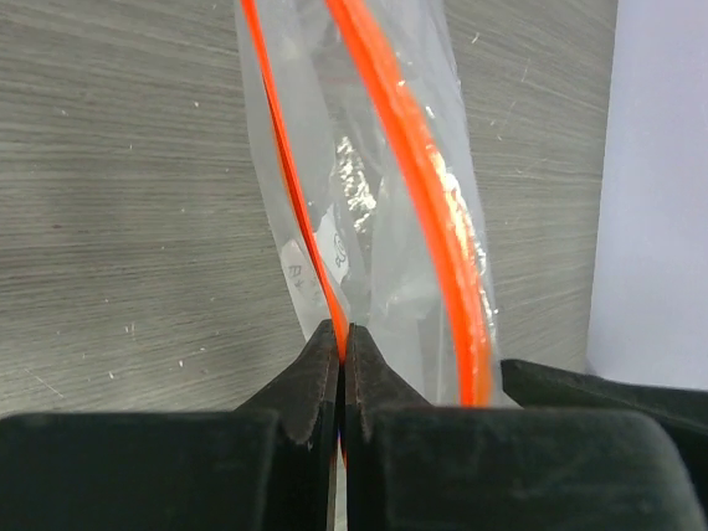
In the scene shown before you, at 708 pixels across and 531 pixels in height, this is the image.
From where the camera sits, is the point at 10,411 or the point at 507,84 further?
the point at 507,84

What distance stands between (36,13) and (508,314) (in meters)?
0.44

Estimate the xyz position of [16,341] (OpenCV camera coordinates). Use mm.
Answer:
(-138, 31, 194)

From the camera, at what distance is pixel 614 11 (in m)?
0.62

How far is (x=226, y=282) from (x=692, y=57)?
2.194ft

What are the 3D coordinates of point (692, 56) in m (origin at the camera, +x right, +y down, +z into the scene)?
(0.427, -0.264, 0.619)

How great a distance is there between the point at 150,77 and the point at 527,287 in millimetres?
422

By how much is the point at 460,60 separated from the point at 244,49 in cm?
20.5

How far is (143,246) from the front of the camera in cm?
22.8

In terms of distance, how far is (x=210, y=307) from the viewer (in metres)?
0.26

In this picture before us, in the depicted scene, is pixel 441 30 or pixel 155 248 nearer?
pixel 155 248

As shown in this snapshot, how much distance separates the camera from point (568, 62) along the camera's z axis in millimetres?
538

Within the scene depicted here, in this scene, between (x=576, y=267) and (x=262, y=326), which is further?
(x=576, y=267)

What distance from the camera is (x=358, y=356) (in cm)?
11.1

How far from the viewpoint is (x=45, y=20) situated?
192 millimetres

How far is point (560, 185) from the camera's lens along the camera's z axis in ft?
1.82

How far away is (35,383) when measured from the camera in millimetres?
200
